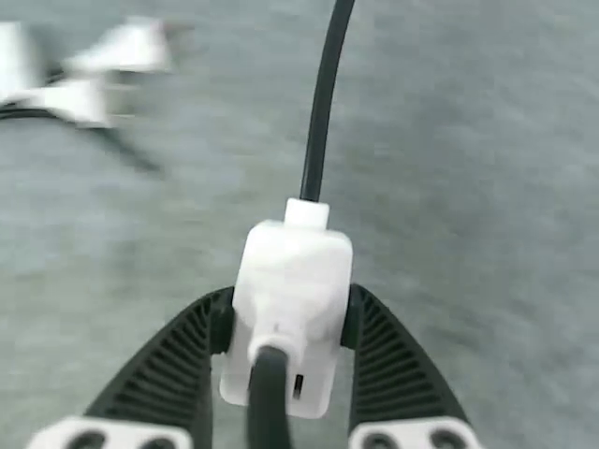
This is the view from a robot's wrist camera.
nearer item, the white outlet socket seen at (291, 282) vs the surface at (523, 117) ... The white outlet socket seen at (291, 282).
camera-to-surface at (523, 126) distance ... 21 centimetres.
closer to camera (the surface at (126, 399) vs the surface at (536, 309)) ... The surface at (126, 399).
sensor-to-surface at (402, 82) distance ... 21 centimetres.
dist the surface at (523, 117) to the white outlet socket seen at (291, 282) ... 16 centimetres.
